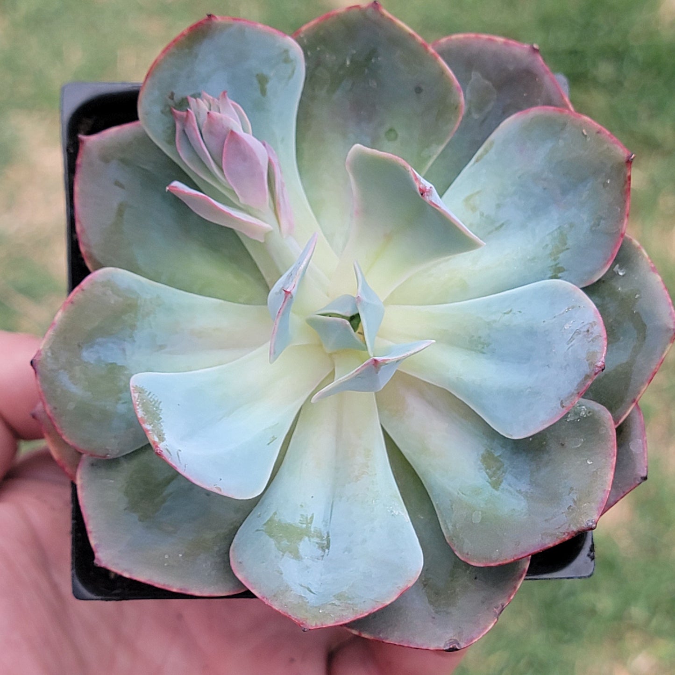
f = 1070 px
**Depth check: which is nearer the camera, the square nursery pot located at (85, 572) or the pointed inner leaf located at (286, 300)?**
the pointed inner leaf

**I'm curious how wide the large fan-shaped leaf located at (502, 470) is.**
~0.03 meters

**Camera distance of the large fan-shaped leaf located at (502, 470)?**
~0.17 meters

